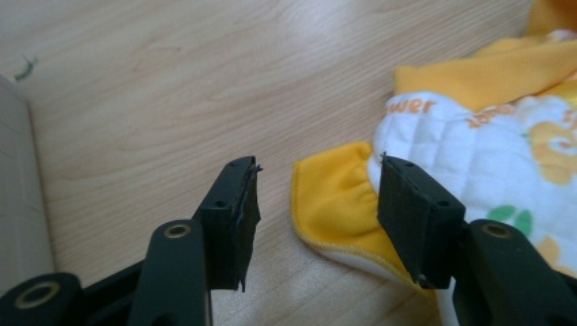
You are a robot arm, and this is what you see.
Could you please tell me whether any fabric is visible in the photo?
Yes, there is some fabric on the right.
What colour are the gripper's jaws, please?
Black
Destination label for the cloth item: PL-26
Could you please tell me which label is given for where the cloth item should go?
PL-26
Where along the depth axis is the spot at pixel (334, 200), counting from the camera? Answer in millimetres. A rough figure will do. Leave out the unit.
100
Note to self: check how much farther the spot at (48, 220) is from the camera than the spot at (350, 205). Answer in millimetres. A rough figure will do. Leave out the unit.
42
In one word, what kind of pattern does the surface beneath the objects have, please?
Woodgrain
